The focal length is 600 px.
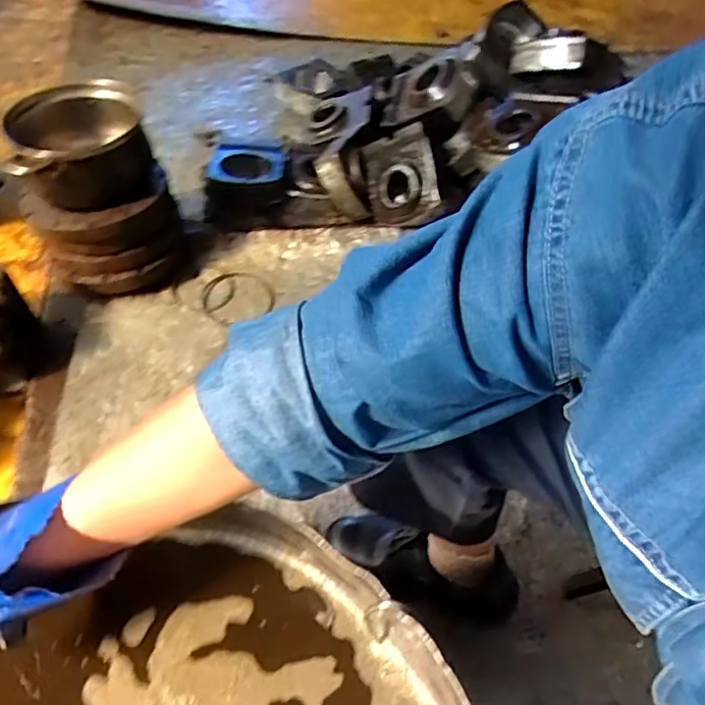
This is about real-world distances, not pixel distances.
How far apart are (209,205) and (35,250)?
36.0cm

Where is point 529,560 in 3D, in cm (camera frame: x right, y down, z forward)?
(26.7, 31.5, 91.3)

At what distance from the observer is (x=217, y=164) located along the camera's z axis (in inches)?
52.72

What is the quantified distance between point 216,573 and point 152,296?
680 millimetres

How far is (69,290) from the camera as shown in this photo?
3.653ft

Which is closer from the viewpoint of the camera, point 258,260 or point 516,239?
point 516,239

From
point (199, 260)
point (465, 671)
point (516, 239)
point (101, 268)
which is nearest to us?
point (516, 239)

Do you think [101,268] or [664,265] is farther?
[101,268]

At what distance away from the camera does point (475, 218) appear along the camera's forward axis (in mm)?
285

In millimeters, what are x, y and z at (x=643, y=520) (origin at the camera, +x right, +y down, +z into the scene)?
(138, 79, 286)

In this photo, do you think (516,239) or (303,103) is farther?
(303,103)

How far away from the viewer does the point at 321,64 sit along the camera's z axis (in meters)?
1.687

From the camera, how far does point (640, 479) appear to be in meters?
0.281

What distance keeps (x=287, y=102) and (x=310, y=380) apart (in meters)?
1.469

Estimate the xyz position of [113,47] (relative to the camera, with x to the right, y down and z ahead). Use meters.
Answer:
(-0.675, -0.862, 1.708)

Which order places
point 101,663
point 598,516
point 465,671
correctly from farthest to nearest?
point 465,671, point 101,663, point 598,516

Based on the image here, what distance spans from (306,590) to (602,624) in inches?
20.54

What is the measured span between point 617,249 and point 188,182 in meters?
1.325

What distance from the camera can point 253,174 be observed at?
1309 millimetres

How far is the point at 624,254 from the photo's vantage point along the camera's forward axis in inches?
9.16

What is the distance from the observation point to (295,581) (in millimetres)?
586

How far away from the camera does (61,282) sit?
110.4cm

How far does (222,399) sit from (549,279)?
0.608 ft
